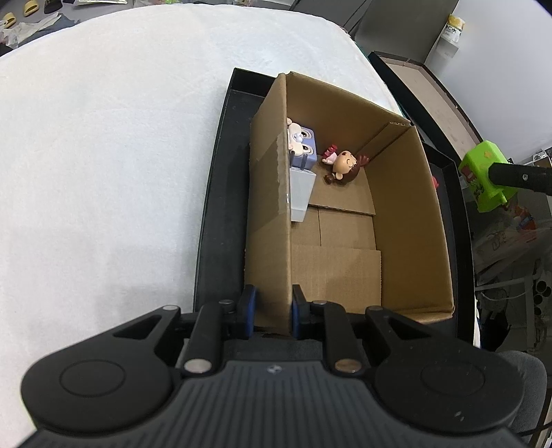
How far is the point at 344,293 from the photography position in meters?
0.241

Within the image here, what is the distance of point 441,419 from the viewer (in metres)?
0.034

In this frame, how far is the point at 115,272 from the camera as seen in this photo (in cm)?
18.7

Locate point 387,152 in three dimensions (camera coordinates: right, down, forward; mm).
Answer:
(133, -87, 261)

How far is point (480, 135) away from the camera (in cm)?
61.4

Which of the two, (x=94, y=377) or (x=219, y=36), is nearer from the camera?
(x=94, y=377)

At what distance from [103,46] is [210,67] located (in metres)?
0.168

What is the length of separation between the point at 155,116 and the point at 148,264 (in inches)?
6.15

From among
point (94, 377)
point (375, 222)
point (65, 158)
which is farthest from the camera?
point (375, 222)

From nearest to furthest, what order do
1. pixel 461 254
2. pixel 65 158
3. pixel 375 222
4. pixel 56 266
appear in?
pixel 56 266 < pixel 65 158 < pixel 375 222 < pixel 461 254

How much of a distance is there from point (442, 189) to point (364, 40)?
0.468 meters

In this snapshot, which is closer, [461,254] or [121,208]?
[121,208]

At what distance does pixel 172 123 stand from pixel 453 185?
46.5 cm

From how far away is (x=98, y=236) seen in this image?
0.188 m

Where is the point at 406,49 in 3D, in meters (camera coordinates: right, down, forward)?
(0.445, -0.585, 0.599)

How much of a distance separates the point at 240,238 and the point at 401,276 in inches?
6.35

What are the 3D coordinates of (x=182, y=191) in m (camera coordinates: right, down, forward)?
(-0.082, -0.035, 0.230)

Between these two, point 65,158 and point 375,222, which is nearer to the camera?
point 65,158

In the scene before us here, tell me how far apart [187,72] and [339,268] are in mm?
294

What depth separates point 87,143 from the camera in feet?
0.664

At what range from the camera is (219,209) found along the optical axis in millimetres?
237

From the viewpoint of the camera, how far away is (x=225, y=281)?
21.9 cm

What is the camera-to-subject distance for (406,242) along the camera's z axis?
9.07 inches
